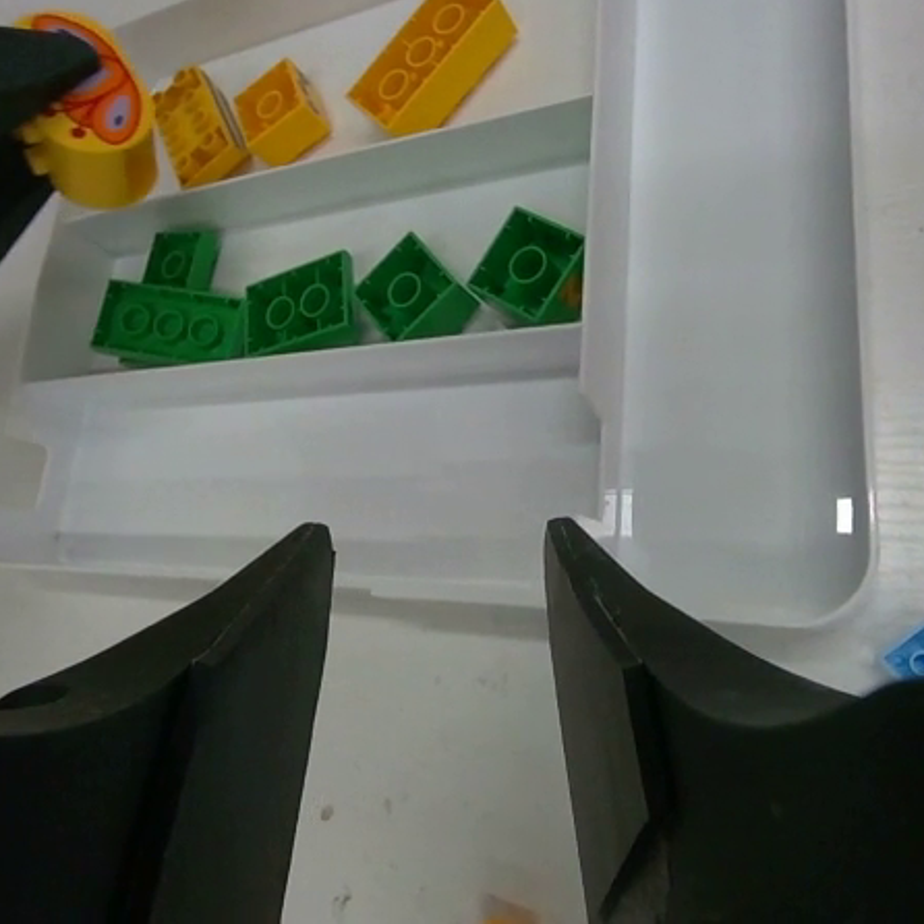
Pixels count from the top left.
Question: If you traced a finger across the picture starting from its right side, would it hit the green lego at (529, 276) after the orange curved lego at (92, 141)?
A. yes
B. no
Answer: B. no

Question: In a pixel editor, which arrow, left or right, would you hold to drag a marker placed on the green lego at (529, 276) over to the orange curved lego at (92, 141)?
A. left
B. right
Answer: A. left

